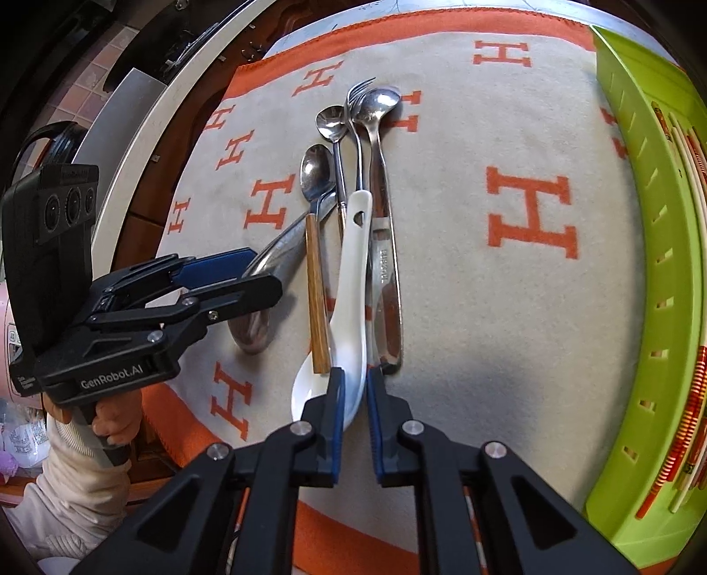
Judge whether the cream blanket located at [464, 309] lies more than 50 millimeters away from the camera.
yes
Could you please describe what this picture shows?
Two black grippers, one of them held by a person, reach over a pile of spoons and other utensils on a cream cloth with orange H shapes, beside a green plastic tray holding chopsticks.
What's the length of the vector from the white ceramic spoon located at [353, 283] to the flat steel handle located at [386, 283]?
17 millimeters
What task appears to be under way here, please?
Picking up or sorting utensils
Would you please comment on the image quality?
Mostly clear, with wide-angle distortion and dark corners
